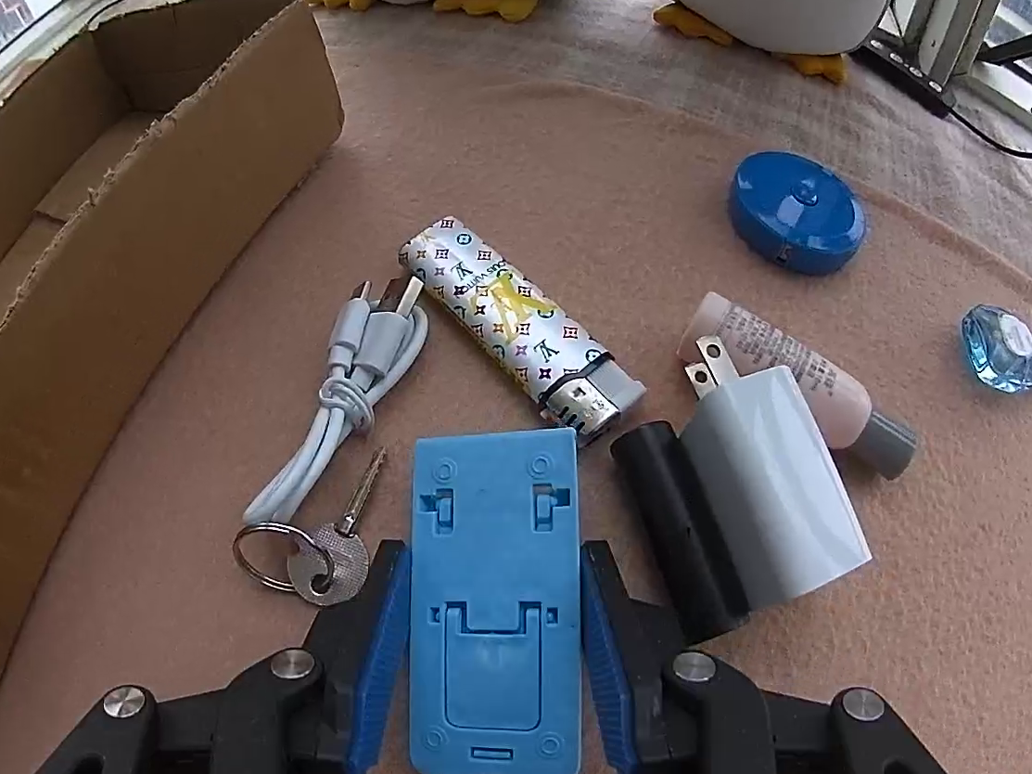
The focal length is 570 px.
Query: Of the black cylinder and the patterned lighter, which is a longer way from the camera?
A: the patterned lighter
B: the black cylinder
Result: A
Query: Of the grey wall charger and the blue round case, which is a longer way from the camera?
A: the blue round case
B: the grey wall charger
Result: A
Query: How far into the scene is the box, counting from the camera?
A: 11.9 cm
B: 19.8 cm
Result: A
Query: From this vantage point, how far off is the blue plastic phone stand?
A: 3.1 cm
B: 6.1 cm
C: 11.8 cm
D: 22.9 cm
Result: C
